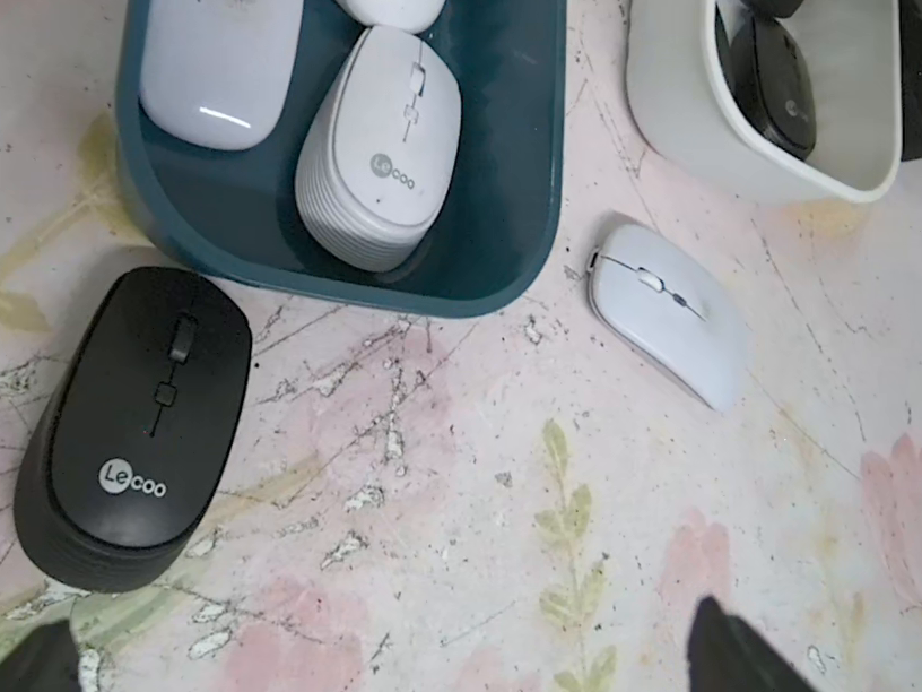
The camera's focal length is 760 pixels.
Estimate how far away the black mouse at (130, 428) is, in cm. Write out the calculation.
Real size ≈ 5.7 cm
Opposite edges: (57, 392), (221, 474)
Size in the image = √((221 - 57)² + (474 - 392)²) = 183 px
Depth = focal length · real size / size in the image = 760 · 5.7 / 183 = 23.7 cm
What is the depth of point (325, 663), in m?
0.283
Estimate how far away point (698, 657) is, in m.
0.095
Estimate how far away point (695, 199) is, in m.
0.433
